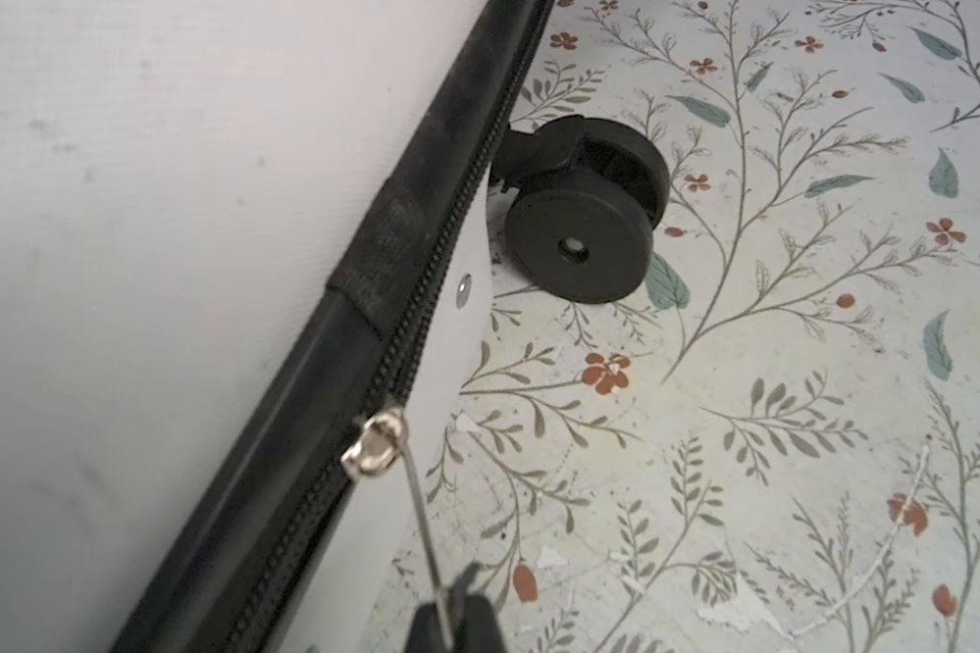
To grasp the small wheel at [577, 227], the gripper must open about 5.5 centimetres.
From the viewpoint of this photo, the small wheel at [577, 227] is 24.6 centimetres away.
